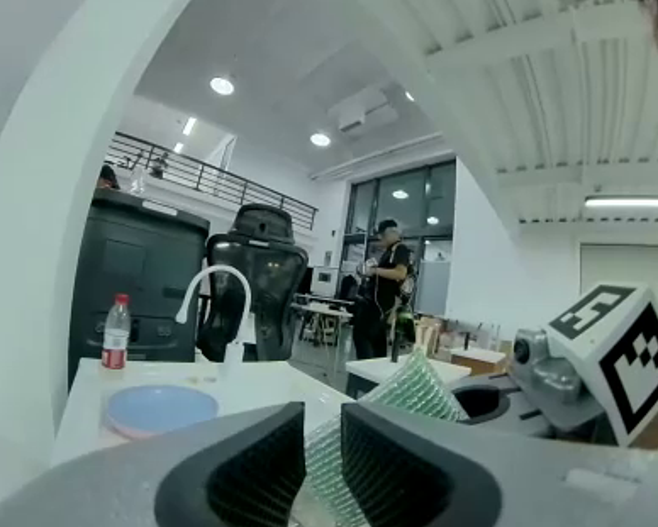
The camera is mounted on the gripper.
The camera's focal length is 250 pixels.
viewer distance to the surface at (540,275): 4004 millimetres
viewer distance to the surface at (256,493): 68 millimetres
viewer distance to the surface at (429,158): 6226 millimetres
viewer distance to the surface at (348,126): 6149 millimetres
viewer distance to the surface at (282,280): 1339 millimetres
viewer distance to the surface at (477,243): 4992 millimetres
